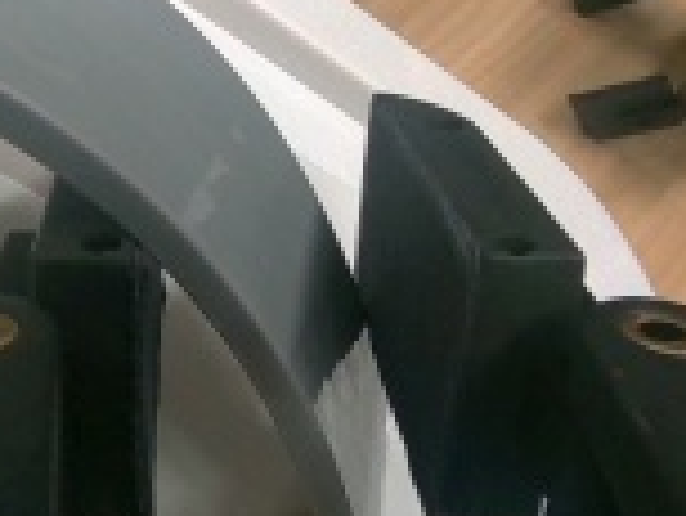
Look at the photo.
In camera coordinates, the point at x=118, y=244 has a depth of 80mm.
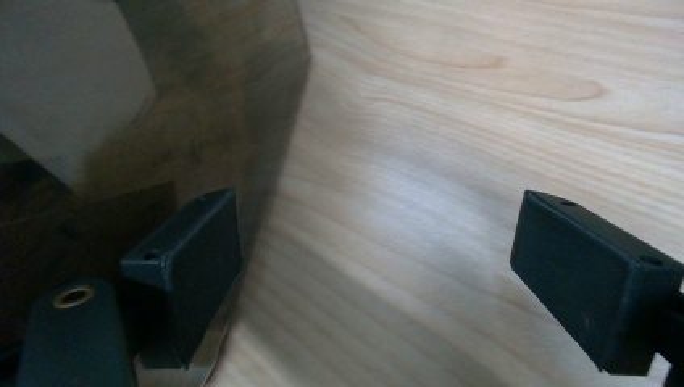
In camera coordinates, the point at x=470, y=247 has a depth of 123mm.
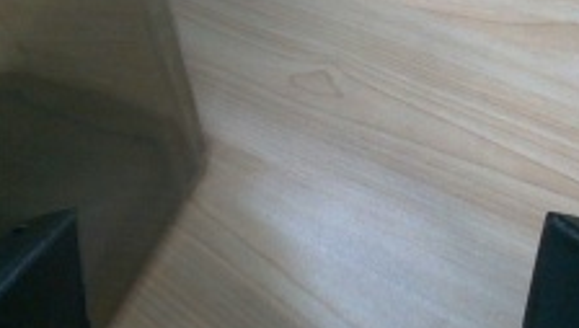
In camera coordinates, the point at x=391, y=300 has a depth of 159mm.
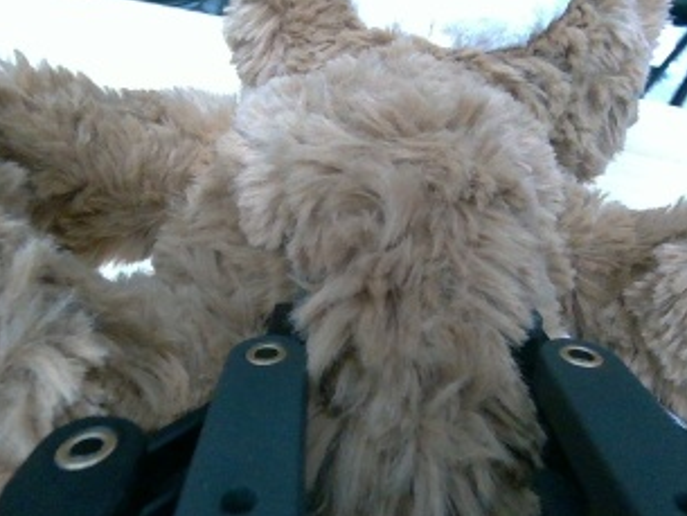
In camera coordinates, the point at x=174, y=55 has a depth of 346mm.
